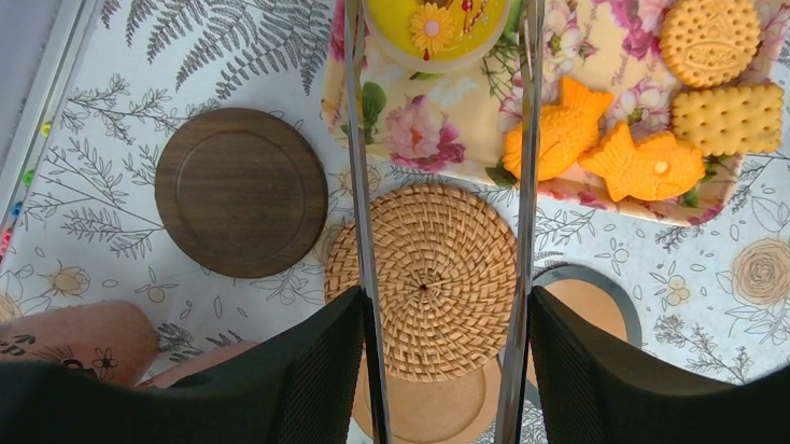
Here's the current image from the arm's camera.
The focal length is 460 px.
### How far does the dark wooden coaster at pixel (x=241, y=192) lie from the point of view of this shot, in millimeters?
239 millimeters

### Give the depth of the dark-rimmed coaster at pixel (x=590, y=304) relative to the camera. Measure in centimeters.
26.1 centimeters

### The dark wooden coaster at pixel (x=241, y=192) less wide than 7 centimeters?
Nope

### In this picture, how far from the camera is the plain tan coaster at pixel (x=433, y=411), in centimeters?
26.6 centimeters

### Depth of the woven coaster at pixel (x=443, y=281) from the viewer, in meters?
0.246 meters

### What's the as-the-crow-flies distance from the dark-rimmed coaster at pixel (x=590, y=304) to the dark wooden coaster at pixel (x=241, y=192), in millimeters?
198 millimeters

